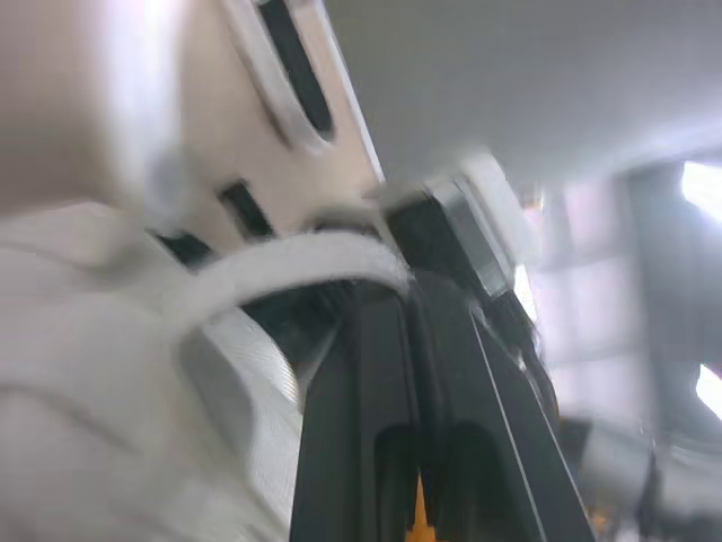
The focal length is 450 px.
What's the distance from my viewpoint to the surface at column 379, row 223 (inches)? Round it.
I'd estimate 7 inches.

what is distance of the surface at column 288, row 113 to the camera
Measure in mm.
It's roughly 344 millimeters from the lens.

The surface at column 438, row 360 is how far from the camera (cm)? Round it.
Around 6 centimeters.

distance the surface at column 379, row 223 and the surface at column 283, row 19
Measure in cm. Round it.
Roughly 27 centimeters.

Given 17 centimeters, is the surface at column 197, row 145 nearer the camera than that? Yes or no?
no

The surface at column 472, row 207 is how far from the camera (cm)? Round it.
Depth: 15 centimeters.

